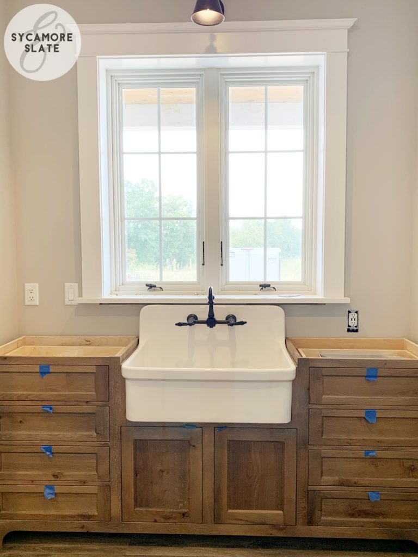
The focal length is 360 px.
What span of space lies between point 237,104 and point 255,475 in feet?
6.28

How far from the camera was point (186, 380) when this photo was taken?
1.47 metres

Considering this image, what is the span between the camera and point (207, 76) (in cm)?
195

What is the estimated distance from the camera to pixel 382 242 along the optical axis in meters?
1.88

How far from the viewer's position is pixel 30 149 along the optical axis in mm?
1903

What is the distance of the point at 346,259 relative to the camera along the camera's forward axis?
189 cm

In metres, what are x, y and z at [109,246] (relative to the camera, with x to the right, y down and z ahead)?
(-0.57, -0.18, 2.03)

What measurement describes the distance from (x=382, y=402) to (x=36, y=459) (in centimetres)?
157

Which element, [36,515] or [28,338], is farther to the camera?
[28,338]

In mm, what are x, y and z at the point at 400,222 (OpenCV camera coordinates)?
(1003, -294, 1866)

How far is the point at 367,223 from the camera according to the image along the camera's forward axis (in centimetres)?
188

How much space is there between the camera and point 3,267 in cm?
184

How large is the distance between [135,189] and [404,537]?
7.06 feet

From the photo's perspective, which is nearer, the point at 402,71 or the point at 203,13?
the point at 203,13

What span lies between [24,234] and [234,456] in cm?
156

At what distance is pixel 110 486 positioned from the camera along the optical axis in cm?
161

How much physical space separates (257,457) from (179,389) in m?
0.48

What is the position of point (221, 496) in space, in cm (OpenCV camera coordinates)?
(6, 97, 159)

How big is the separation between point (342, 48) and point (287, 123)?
42 centimetres

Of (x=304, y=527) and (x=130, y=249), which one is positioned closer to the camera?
(x=304, y=527)

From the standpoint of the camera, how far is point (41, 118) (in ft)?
6.20
